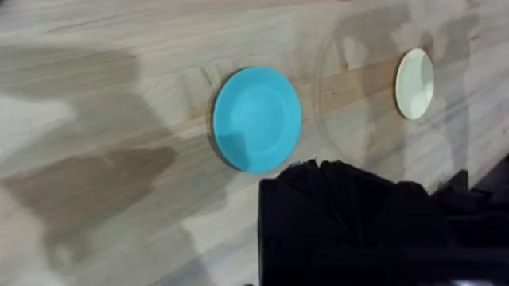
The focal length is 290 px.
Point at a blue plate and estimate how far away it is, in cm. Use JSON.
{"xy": [257, 108], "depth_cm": 31.4}
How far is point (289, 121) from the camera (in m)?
0.34
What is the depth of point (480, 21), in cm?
60.8
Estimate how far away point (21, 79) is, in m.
0.20
